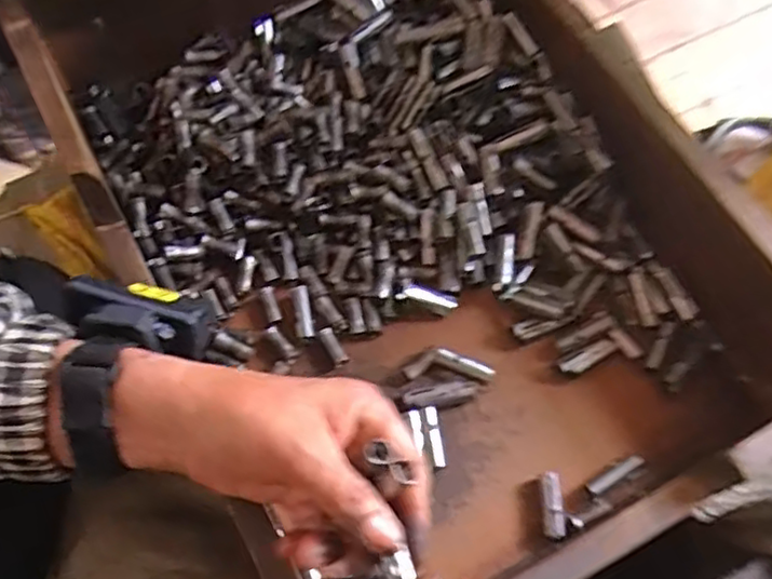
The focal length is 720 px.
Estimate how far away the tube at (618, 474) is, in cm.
43.0
